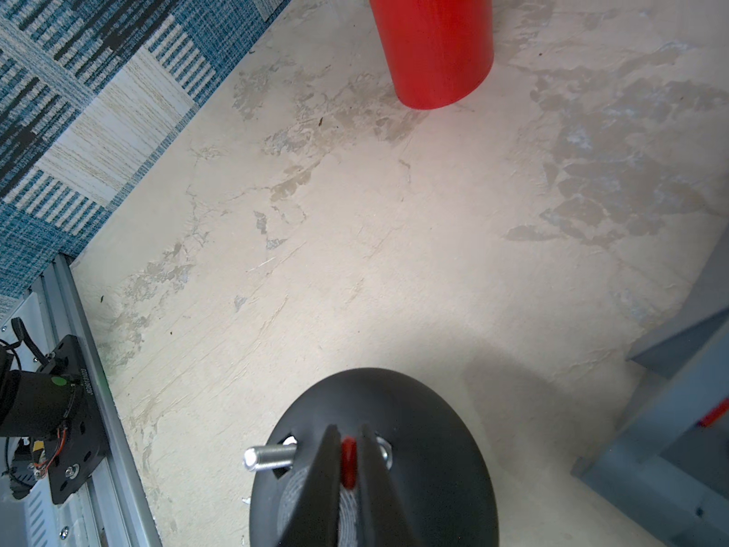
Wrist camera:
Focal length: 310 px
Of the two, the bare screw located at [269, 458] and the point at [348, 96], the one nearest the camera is the bare screw located at [269, 458].
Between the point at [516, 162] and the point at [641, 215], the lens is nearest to the point at [641, 215].
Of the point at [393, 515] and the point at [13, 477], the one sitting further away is the point at [13, 477].
